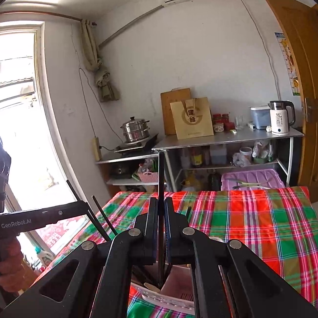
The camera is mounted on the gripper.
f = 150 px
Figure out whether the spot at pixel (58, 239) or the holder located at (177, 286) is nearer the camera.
the holder located at (177, 286)

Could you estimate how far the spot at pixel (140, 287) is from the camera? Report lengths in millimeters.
159 mm

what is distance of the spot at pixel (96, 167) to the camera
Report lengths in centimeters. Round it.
144 cm

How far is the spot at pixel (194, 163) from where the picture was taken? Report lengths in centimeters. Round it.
145 cm

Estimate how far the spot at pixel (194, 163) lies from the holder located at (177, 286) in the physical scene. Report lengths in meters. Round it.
1.31 m

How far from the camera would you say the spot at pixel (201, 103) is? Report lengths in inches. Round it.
43 in

